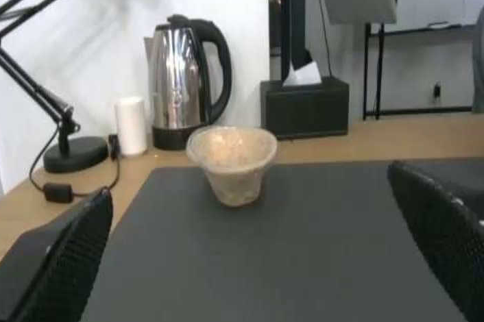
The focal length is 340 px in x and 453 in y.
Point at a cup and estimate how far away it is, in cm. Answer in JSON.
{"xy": [130, 109], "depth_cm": 74.1}
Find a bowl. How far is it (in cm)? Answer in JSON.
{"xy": [235, 155], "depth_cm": 61.3}
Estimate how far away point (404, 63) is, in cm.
287.3
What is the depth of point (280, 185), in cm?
57.2
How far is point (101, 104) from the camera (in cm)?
93.9
